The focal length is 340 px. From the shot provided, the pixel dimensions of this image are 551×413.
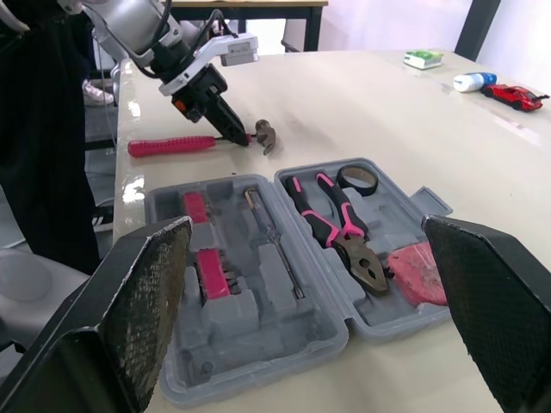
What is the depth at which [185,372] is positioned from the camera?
20.2 centimetres

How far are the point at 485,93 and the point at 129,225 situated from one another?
65.6 cm

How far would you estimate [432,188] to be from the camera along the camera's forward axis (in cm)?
38.4

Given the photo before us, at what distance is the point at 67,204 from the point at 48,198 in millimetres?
44

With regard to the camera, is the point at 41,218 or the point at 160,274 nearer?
the point at 160,274

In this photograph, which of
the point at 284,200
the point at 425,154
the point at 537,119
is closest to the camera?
the point at 284,200

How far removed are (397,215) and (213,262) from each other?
0.18m

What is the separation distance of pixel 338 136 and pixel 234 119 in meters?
0.15

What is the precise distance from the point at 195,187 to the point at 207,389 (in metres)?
0.19

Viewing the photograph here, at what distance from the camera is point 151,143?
407mm

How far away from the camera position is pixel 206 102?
0.38 m

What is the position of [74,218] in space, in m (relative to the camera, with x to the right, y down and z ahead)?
(-0.527, 0.039, 0.873)

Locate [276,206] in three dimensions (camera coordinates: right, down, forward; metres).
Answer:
(0.001, 0.002, 0.316)

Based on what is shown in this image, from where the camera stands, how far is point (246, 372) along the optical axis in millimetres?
200

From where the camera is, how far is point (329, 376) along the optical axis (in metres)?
0.22

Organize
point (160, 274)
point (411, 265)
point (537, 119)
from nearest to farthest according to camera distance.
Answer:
point (160, 274)
point (411, 265)
point (537, 119)

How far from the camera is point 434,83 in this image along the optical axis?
668 millimetres

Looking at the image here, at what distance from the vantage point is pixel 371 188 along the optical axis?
1.132 ft

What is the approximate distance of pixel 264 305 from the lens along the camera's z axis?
0.802ft

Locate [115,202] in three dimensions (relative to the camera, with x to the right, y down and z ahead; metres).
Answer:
(-0.165, -0.001, 0.344)

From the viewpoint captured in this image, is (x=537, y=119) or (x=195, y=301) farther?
(x=537, y=119)

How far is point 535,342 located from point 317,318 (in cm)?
18.7

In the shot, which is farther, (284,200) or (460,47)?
(460,47)
